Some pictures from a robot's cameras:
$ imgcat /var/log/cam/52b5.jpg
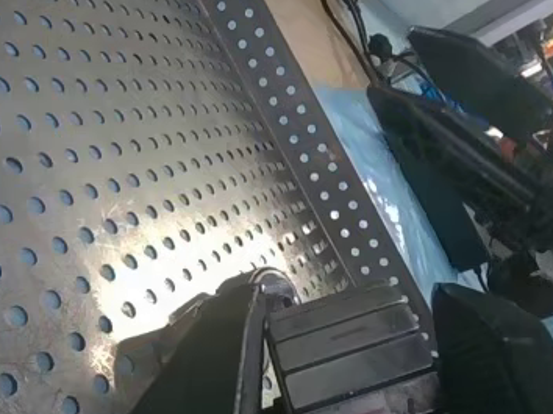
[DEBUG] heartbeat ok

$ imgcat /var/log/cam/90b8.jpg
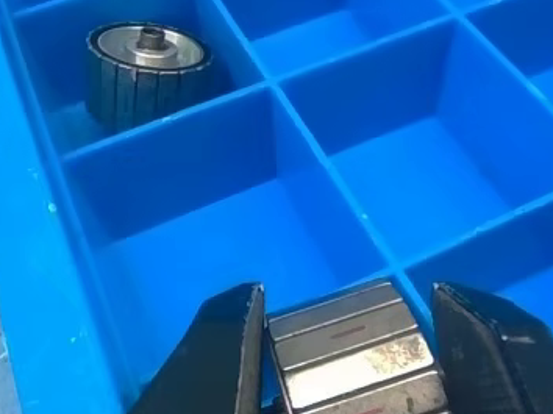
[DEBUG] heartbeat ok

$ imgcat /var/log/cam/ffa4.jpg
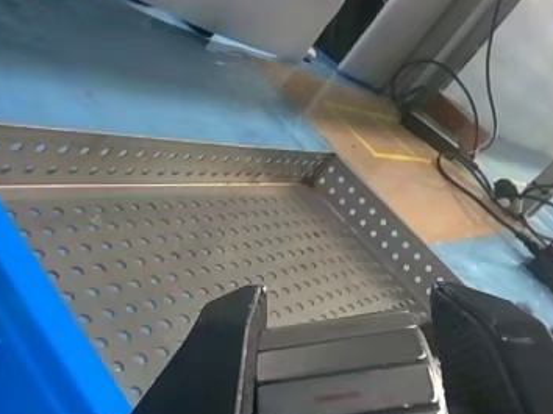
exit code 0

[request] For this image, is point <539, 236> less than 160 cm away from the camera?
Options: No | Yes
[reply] Yes
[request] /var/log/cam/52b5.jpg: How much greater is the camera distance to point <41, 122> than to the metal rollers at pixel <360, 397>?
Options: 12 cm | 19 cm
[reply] 12 cm
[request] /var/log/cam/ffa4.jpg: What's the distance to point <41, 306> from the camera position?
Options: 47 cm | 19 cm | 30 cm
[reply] 19 cm
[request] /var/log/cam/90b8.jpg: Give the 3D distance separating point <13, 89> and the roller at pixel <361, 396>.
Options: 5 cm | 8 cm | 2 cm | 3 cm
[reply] 8 cm
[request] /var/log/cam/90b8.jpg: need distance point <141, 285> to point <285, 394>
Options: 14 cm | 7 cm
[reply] 7 cm
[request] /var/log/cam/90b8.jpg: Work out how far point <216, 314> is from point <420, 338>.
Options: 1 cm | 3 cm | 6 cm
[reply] 3 cm
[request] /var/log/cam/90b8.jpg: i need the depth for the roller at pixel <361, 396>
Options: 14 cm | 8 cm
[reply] 8 cm
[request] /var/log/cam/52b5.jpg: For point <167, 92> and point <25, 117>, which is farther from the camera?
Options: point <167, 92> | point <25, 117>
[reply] point <167, 92>
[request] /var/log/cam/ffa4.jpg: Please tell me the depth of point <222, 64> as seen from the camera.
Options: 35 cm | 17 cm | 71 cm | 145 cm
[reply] 71 cm
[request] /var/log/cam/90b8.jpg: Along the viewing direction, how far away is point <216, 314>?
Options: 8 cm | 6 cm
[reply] 8 cm
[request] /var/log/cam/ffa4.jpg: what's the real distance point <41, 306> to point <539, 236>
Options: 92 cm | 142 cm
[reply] 92 cm
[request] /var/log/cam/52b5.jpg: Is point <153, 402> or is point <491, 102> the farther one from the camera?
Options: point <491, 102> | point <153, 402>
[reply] point <491, 102>
